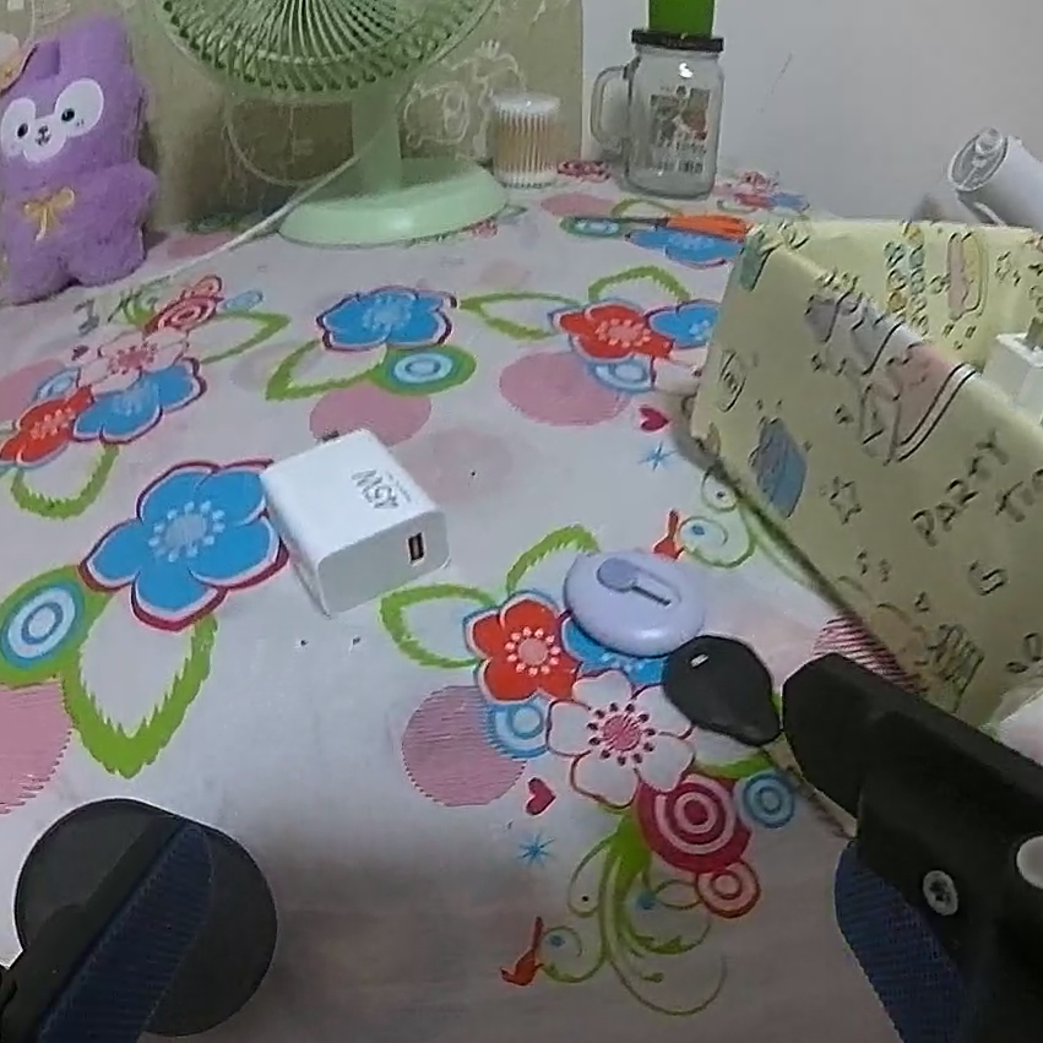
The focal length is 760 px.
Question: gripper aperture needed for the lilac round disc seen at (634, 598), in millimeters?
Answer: About 45 mm across.

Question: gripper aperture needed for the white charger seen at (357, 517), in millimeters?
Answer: About 47 mm across.

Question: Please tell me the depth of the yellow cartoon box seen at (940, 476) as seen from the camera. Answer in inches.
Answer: Close to 6.7 in.

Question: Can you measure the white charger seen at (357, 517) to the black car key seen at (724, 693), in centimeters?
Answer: It comes to 12.3 cm.

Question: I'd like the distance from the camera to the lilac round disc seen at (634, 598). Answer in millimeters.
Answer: It's about 228 mm away.

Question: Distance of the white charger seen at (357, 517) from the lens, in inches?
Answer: 9.1 in.

